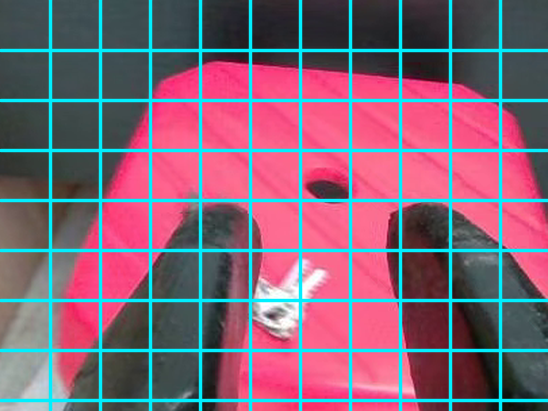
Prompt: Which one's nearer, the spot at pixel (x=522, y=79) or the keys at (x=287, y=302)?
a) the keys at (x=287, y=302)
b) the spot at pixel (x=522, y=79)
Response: a) the keys at (x=287, y=302)

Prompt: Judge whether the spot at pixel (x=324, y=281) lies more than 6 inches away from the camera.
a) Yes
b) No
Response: a) Yes

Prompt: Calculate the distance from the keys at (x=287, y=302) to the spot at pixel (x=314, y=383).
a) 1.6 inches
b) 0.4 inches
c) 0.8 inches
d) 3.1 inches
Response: a) 1.6 inches

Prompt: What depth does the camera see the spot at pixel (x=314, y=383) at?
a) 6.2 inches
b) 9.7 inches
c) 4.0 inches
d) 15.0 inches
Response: b) 9.7 inches

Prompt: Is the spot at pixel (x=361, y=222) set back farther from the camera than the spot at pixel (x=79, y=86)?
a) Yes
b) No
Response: b) No

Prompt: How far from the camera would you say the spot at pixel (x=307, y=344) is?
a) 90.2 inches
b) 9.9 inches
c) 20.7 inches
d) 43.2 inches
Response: b) 9.9 inches

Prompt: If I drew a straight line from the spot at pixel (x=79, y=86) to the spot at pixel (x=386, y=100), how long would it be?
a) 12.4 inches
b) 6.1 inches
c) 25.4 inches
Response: a) 12.4 inches

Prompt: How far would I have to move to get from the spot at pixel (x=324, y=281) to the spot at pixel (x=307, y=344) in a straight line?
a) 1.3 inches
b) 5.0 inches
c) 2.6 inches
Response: a) 1.3 inches

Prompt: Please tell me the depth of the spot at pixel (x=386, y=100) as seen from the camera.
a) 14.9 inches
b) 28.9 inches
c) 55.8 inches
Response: a) 14.9 inches

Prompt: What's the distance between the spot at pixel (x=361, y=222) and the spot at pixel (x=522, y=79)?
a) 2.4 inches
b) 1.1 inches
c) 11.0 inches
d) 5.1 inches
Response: c) 11.0 inches

